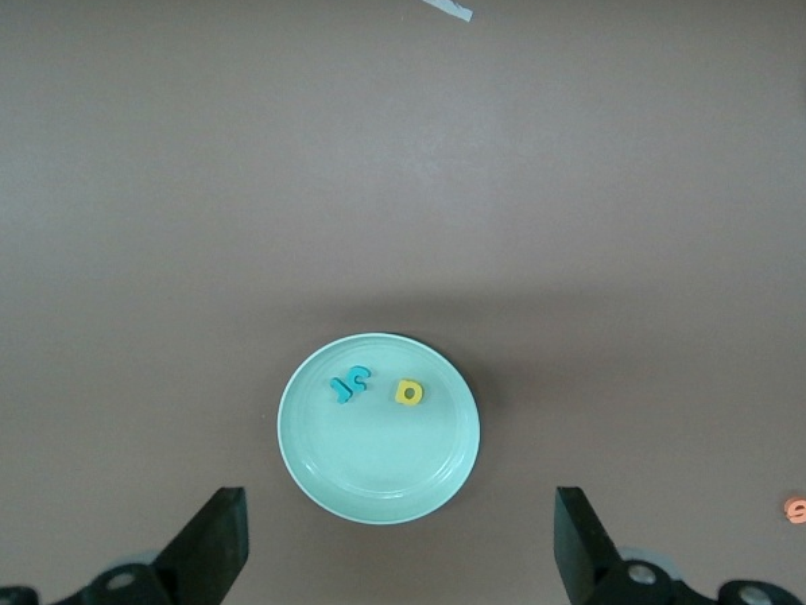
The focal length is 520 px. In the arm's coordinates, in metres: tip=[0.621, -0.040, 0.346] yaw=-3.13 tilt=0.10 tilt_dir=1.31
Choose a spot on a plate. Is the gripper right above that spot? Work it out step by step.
Plate: at (379, 460)
Where the gripper would land: (435, 296)
Error right in the picture ≈ -0.060 m
Error up in the picture ≈ -0.166 m
Picture right, in the arm's axes = (cos(yaw), sin(yaw)) = (cos(-3.13), sin(-3.13)) = (-1.000, -0.012)
Picture up, in the arm's axes = (-sin(yaw), cos(yaw)) = (0.012, -1.000)
Move = error right · picture right + error up · picture up = -0.060 · (-1.000, -0.012) + (-0.166) · (0.012, -1.000) = (0.058, 0.167) m
Target = tip + move = (0.621, -0.040) + (0.058, 0.167) = (0.679, 0.127) m
Distance to move = √(0.058² + 0.167²) = 0.177 m
Lined up (within 0.02 m)? 0.177 ≥ 0.02, so no
